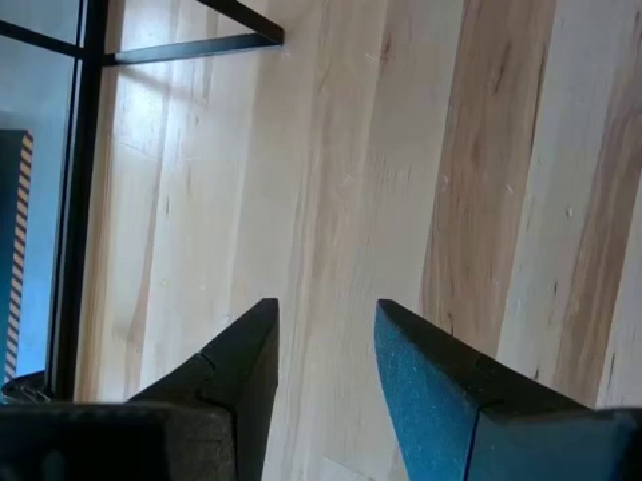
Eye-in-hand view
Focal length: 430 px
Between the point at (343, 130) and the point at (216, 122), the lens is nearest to the point at (343, 130).
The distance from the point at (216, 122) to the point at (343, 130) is 10.7 cm.
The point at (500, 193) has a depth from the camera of 22.6 cm.
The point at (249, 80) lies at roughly 30.6 cm from the camera.
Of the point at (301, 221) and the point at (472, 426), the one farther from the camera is the point at (301, 221).
